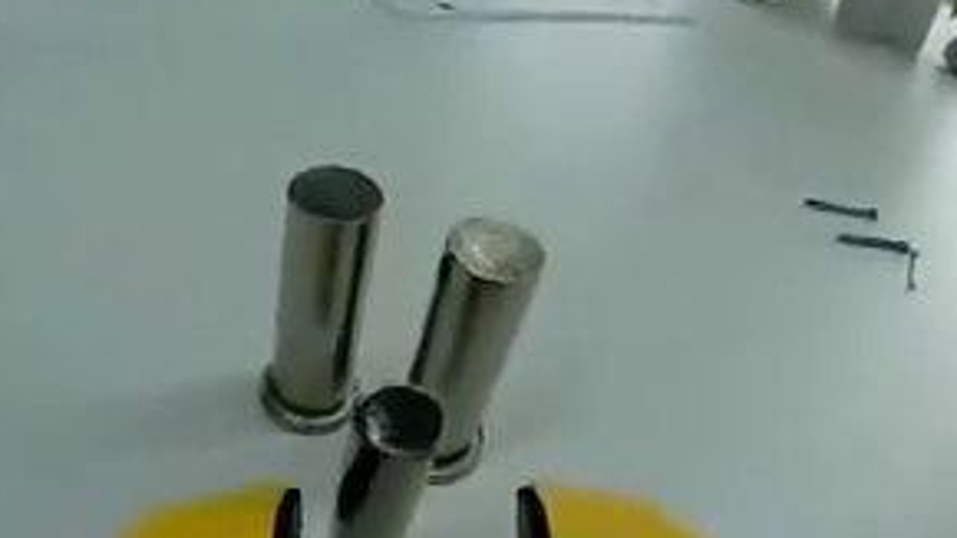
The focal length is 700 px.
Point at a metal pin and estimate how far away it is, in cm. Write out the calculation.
Location: (331, 202)
Edge pixels: (277, 293), (362, 304)
Size in the image = √((362 − 277)² + (304 − 293)²) = 86 px
Physical size ≈ 1.8 cm
Depth = focal length × physical size ÷ size in the image = 700 × 1.8 ÷ 86 = 14.7 cm
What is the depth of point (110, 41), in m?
0.324
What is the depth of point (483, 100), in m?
0.334
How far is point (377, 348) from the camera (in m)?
0.192
